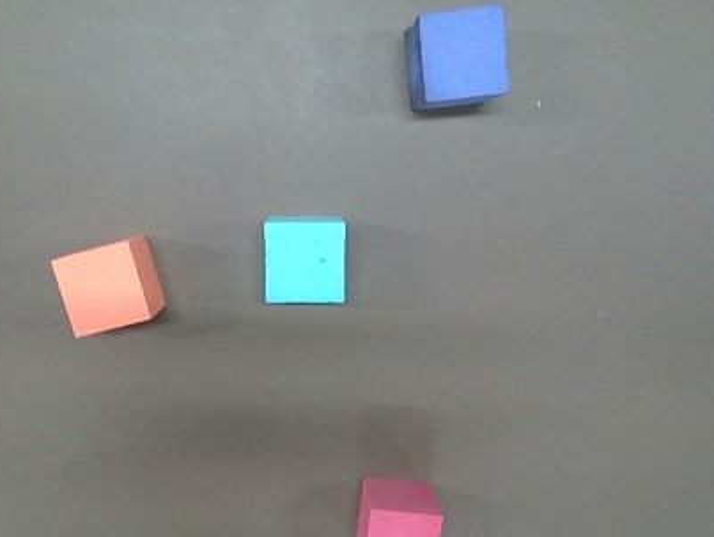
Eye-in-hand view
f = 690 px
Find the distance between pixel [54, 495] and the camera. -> About 56.6 centimeters from the camera.
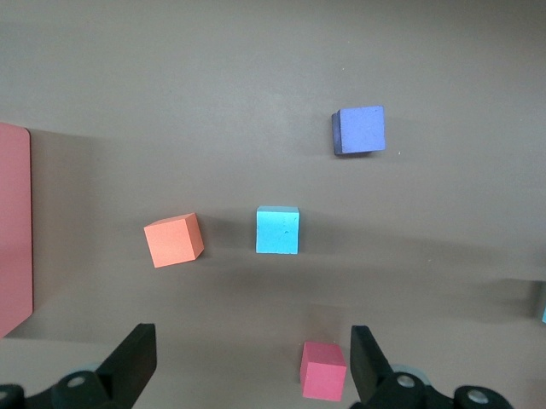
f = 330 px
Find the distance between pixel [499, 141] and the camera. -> About 50.3 centimeters from the camera.
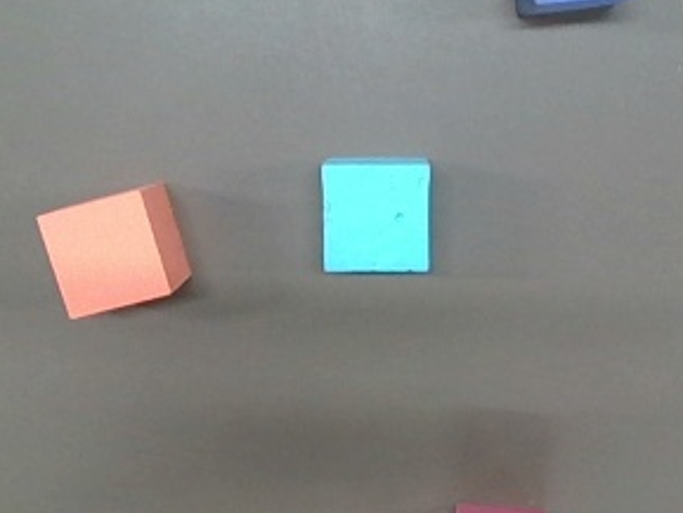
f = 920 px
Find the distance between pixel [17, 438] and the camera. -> About 59.1 centimeters from the camera.
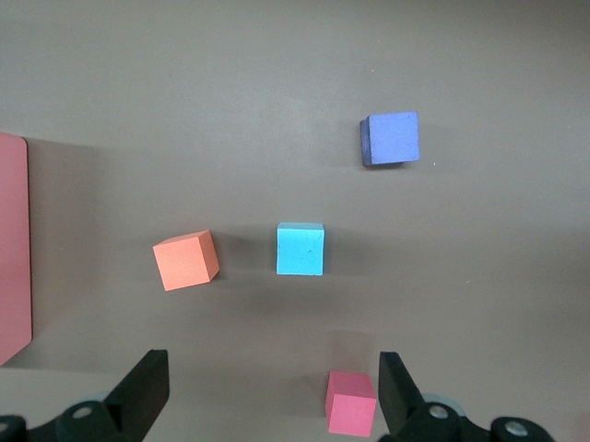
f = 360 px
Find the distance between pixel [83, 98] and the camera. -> About 47.5 centimeters from the camera.
